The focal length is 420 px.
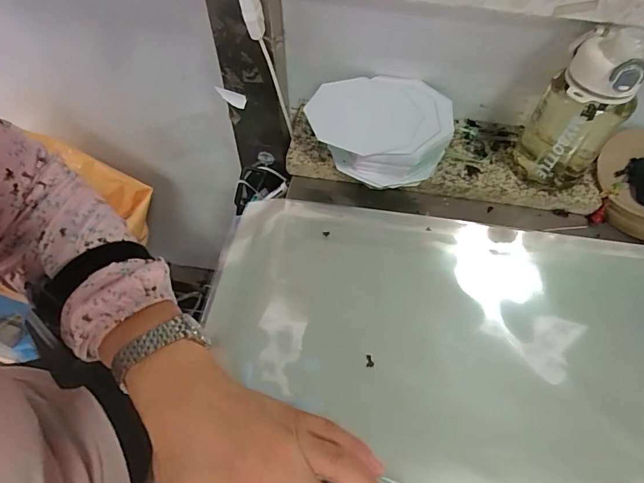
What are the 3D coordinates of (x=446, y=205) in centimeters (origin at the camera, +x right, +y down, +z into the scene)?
(16.9, -5.0, 55.0)

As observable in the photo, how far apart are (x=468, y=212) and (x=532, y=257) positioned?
10.9 centimetres

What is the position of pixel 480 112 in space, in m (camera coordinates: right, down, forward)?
(0.236, -0.192, 0.594)

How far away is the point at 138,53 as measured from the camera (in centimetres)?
59.6

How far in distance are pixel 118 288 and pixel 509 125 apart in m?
0.552

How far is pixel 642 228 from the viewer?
50.4 centimetres

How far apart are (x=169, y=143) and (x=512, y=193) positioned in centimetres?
57.0

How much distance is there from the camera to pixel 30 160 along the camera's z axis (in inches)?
12.16

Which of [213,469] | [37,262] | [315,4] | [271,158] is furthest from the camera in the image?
[271,158]

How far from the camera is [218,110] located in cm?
64.4

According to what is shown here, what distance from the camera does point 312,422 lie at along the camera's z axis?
11.23 inches

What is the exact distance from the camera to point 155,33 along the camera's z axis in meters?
0.553

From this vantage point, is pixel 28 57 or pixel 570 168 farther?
pixel 28 57

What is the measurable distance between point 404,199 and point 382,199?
0.030 metres

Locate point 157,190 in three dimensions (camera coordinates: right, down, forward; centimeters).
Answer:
(-31.9, -10.3, 82.7)

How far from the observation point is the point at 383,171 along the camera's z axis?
51.1cm

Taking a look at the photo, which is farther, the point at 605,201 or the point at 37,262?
the point at 605,201

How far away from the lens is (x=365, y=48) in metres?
0.523

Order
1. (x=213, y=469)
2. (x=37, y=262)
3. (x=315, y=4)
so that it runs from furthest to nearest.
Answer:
1. (x=315, y=4)
2. (x=37, y=262)
3. (x=213, y=469)

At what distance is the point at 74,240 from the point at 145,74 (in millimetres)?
415

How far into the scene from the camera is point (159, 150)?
760mm

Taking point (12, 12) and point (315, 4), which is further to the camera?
point (12, 12)

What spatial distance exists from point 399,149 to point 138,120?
478mm
